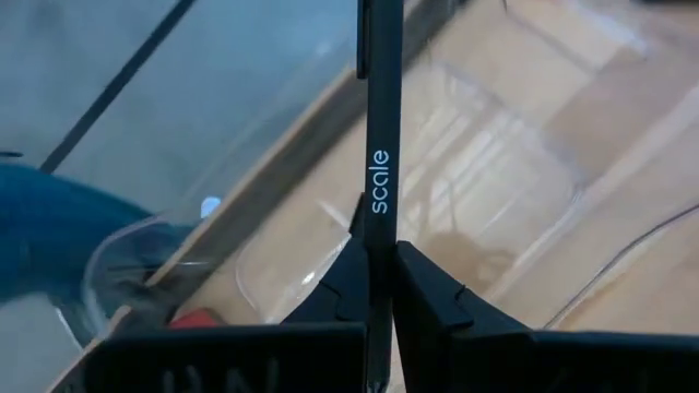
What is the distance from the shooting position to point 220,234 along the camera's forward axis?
0.27m

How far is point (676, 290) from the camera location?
203 millimetres

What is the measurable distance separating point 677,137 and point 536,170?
8.2 centimetres

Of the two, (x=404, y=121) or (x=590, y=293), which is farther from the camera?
(x=404, y=121)

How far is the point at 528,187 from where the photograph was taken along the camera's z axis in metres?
0.23

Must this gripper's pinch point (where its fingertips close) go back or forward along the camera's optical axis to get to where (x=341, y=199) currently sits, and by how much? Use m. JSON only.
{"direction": "forward", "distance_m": 0.150}

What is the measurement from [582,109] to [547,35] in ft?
0.19

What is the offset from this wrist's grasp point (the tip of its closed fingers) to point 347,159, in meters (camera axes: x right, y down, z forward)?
(-0.014, -0.049, 0.153)

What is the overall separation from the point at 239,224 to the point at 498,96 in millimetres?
209

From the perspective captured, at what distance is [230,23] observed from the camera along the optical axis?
85.3 centimetres

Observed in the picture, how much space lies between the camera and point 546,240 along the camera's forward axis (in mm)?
224

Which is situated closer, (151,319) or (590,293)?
(590,293)

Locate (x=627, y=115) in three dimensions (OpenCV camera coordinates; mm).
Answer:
(175, -55, 223)

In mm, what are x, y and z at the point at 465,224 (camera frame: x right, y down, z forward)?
(76, 16, 237)

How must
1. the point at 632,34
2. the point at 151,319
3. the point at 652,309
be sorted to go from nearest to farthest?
1. the point at 652,309
2. the point at 632,34
3. the point at 151,319

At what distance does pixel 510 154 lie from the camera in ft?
0.78

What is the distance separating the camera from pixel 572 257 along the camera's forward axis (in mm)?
219

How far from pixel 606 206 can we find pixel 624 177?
0.070 ft

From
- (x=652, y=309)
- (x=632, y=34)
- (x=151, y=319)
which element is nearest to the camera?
(x=652, y=309)

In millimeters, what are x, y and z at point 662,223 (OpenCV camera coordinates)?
(186, 13, 210)

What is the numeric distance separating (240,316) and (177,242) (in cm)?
7.3

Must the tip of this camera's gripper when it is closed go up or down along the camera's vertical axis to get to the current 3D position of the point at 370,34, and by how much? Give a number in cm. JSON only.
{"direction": "up", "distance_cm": 6.2}

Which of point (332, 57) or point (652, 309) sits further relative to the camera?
point (332, 57)

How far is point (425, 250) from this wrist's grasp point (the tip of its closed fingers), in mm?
138

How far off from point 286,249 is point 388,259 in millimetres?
182

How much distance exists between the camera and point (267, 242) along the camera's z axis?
269 mm

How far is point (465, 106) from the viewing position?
0.25 meters
